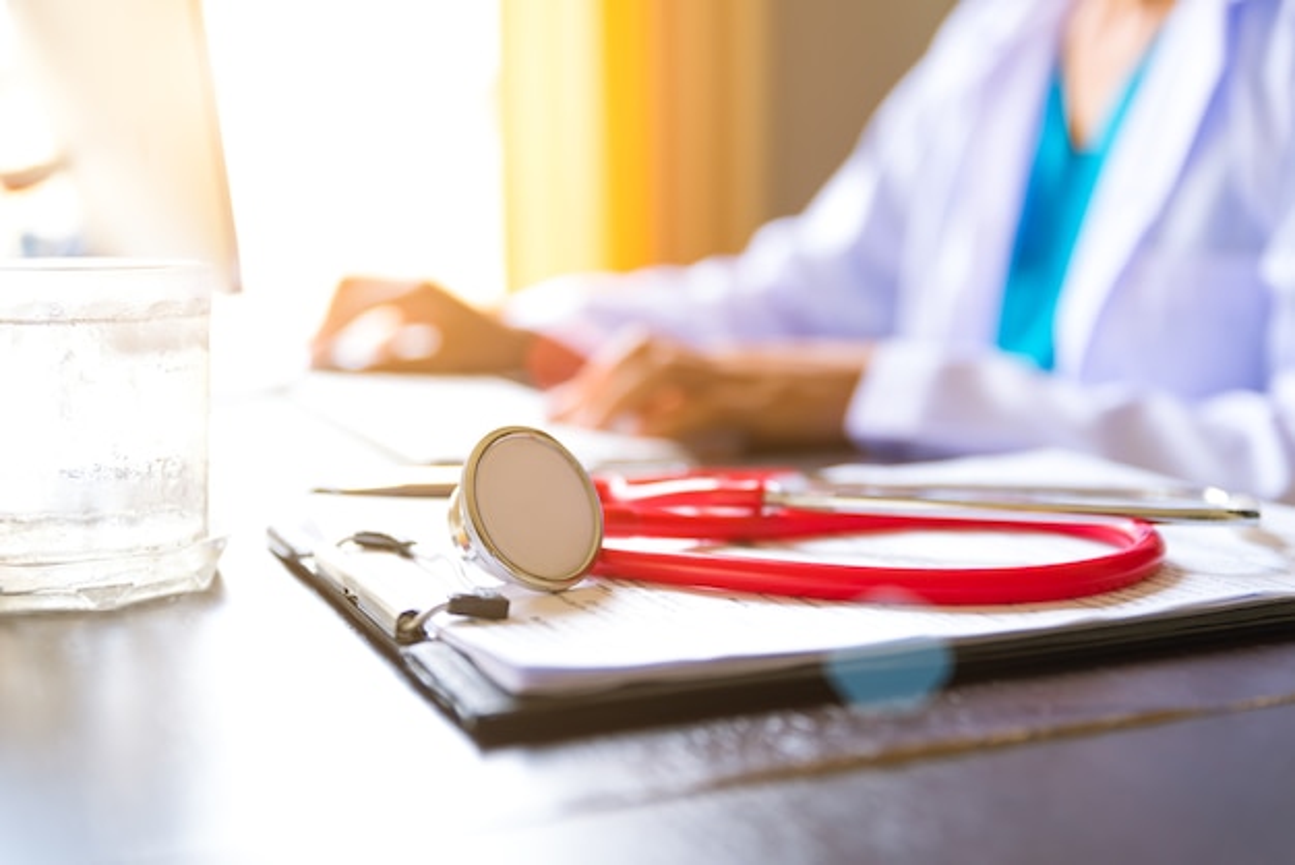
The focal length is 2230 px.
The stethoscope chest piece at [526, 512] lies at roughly 628 mm from the camera.
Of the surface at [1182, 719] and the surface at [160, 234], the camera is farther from the surface at [160, 234].
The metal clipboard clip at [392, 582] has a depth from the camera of 619 mm.
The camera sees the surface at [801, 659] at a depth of 564 mm.
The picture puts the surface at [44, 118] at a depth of 752 mm.
